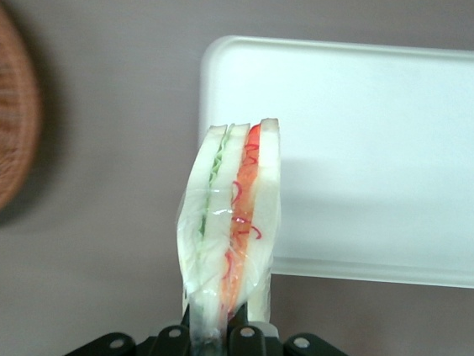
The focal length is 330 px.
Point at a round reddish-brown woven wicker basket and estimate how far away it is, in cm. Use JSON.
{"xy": [0, 121], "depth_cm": 36.7}
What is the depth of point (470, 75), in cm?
35.2
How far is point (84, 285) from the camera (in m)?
0.426
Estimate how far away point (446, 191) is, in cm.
38.1
